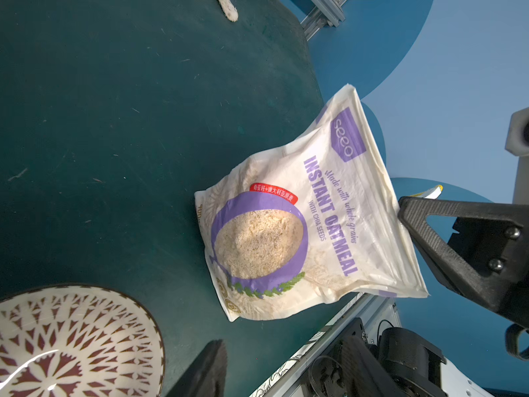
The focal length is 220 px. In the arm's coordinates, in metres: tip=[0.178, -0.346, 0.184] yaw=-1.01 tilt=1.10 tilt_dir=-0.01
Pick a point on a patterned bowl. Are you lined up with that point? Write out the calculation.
Patterned bowl: pixel (63, 341)
Going straight down, the gripper lands at: (150, 322)
Error right in the image ≈ -0.059 m
Error up in the image ≈ -0.008 m
Image right, in the arm's axes = (cos(yaw), sin(yaw)) = (cos(-1.01), sin(-1.01)) = (0.532, -0.847)
Image up, in the arm's axes = (-sin(yaw), cos(yaw)) = (0.847, 0.532)
Move = error right × image right + error up × image up = -0.059 × (0.532, -0.847) + (-0.008) × (0.847, 0.532) = (-0.038, 0.046) m
Target = tip + move = (0.178, -0.346) + (-0.038, 0.046) = (0.140, -0.300) m
Length of the move = √((-0.038)² + 0.046²) = 0.060 m
Lined up (within 0.02 m)? 0.060 ≥ 0.02, so no
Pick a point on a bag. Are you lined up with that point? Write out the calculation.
Bag: pixel (305, 236)
Going straight down, the gripper lands at: (150, 322)
Error right in the image ≈ 0.063 m
Error up in the image ≈ 0.062 m
Image right, in the arm's axes = (cos(yaw), sin(yaw)) = (cos(-1.01), sin(-1.01)) = (0.532, -0.847)
Image up, in the arm's axes = (-sin(yaw), cos(yaw)) = (0.847, 0.532)
Move = error right × image right + error up × image up = 0.063 × (0.532, -0.847) + 0.062 × (0.847, 0.532) = (0.086, -0.020) m
Target = tip + move = (0.178, -0.346) + (0.086, -0.020) = (0.264, -0.366) m
Length of the move = √(0.086² + (-0.020)²) = 0.088 m
Lined up (within 0.02 m)? 0.088 ≥ 0.02, so no
